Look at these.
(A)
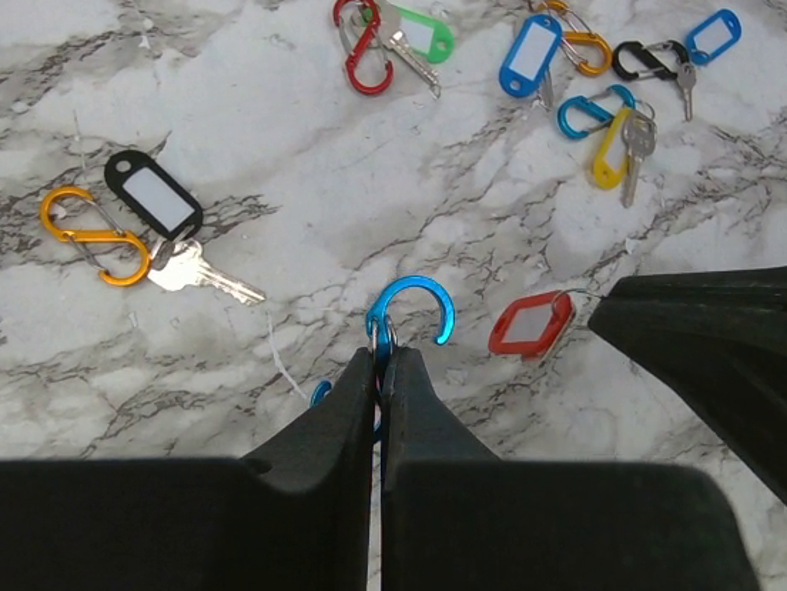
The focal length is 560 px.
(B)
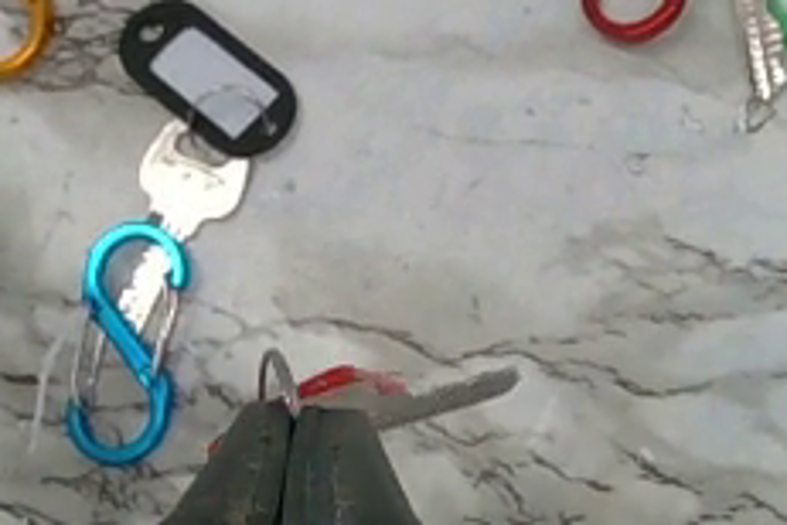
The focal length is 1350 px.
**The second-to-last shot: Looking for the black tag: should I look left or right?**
Left

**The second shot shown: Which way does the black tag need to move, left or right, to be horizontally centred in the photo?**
Right

